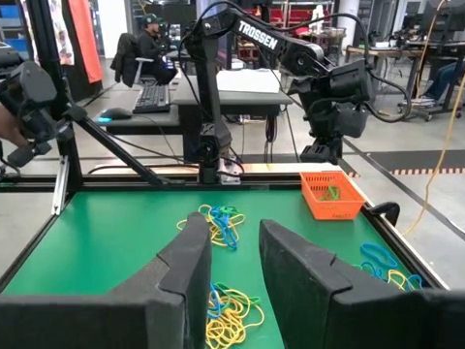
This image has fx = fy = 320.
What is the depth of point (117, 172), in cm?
90.5
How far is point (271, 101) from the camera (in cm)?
118.4
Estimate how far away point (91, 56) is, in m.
4.182
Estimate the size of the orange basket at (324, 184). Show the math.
Actual size ~ 12.9 cm
Opposite edges: (303, 195), (361, 195)
Apparent size = 361 - 303 = 58 px
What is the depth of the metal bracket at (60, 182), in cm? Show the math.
Actual size ~ 14.8 cm
Opposite edges: (56, 214), (65, 156)
Apparent size = sqrt((65 - 56)**2 + (214 - 156)**2) = 59 px
Depth = focal length * actual size / apparent size = 320 * 14.8 / 59 = 80.3 cm
